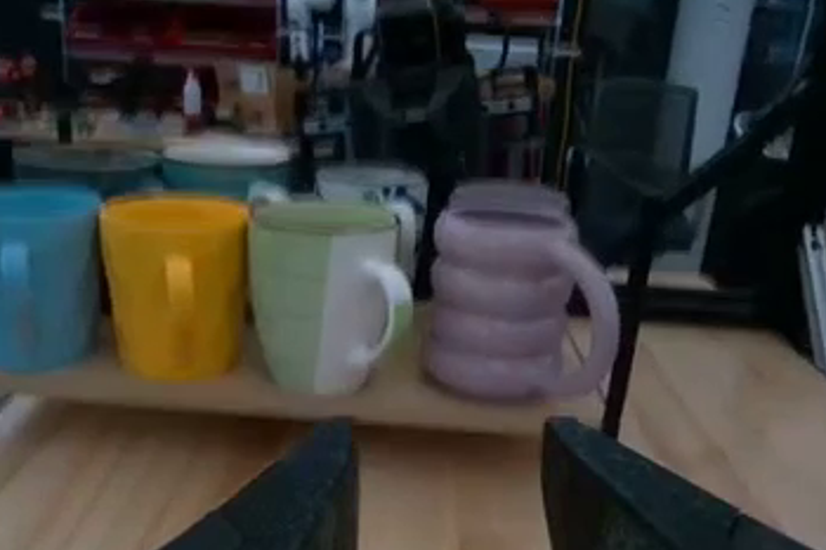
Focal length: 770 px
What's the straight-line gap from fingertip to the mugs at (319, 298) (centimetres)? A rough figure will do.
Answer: 31 cm
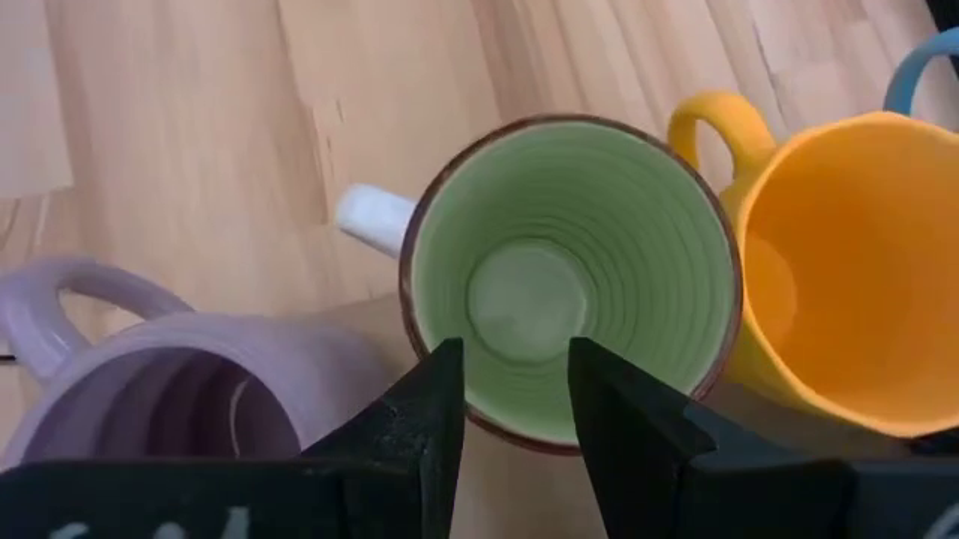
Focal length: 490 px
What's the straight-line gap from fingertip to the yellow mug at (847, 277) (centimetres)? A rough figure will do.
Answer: 16 cm
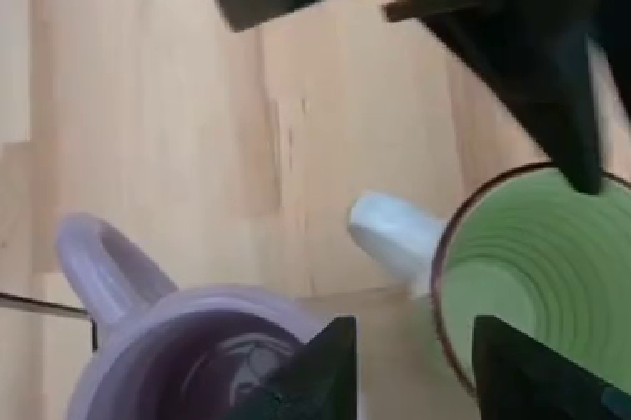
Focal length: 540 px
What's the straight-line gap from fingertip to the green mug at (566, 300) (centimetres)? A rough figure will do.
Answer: 13 cm
